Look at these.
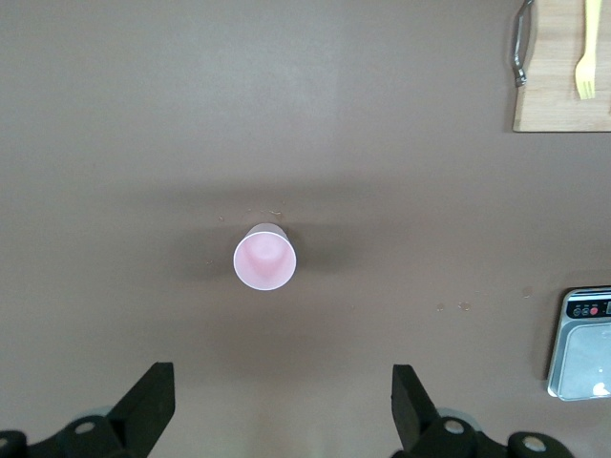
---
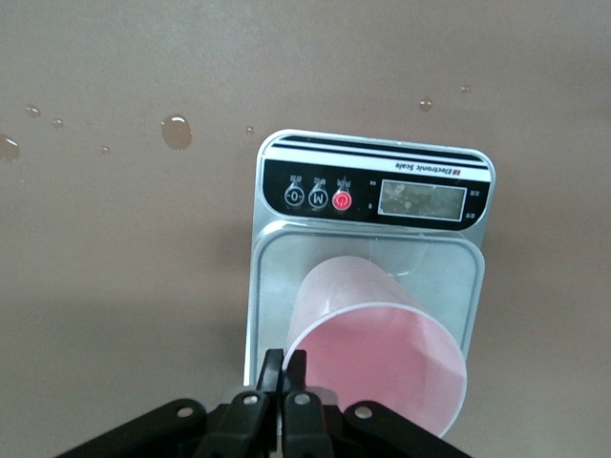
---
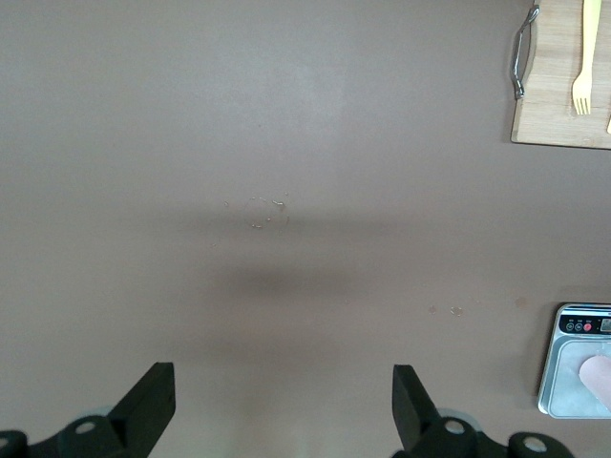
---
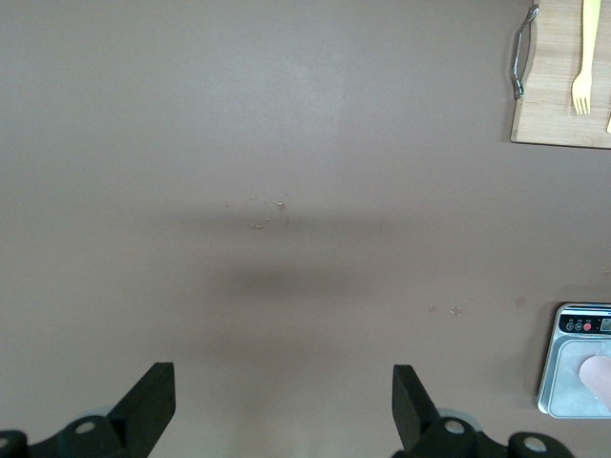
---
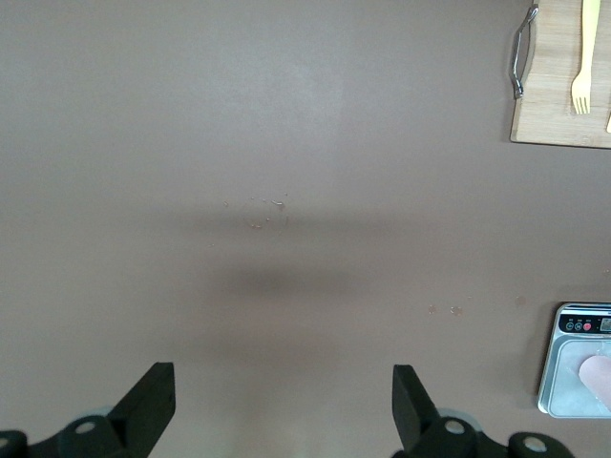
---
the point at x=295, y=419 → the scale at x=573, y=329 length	48.4 cm
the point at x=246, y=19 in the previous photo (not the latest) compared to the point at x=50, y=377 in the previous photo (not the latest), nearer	The point at x=246, y=19 in the previous photo (not the latest)
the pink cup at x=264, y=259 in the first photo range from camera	49.8 cm
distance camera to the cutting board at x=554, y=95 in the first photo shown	49.9 cm
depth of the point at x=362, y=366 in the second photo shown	21.7 cm
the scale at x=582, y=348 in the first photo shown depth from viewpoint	60.4 cm
